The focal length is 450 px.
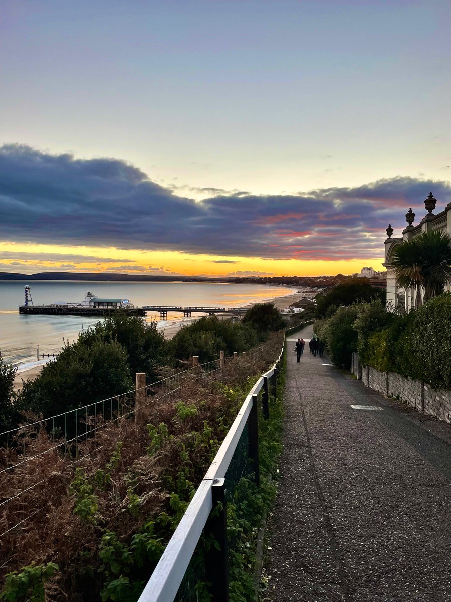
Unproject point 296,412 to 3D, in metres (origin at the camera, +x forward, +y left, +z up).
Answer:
(11.35, -1.78, -2.80)

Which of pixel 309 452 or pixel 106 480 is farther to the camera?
pixel 309 452

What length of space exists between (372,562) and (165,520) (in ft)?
6.79

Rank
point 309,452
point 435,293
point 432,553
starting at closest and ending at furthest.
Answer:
point 432,553 → point 309,452 → point 435,293

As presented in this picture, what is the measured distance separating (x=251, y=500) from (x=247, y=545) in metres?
0.78

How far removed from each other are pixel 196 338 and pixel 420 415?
14999 millimetres

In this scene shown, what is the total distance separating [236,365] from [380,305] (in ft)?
44.7

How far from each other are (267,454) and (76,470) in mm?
3512

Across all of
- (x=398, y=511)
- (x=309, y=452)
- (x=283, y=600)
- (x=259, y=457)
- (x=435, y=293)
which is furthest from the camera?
(x=435, y=293)

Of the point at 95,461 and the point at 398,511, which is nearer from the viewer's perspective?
the point at 95,461

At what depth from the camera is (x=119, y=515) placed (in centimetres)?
305

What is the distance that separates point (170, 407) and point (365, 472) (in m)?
2.97

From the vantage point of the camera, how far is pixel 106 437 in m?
4.65

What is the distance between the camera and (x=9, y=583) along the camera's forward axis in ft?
7.39

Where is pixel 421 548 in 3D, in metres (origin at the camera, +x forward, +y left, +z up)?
(4.18, -1.81, -2.29)

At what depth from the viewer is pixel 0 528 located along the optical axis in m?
3.19

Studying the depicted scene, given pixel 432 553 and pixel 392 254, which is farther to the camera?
pixel 392 254

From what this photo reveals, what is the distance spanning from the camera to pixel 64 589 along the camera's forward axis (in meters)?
2.55

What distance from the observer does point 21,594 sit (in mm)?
2227

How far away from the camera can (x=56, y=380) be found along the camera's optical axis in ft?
45.9

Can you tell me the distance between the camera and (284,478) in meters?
6.12

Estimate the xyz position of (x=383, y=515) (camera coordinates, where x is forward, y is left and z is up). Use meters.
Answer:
(4.91, -1.72, -2.33)

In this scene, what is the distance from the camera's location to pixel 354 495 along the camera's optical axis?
548cm
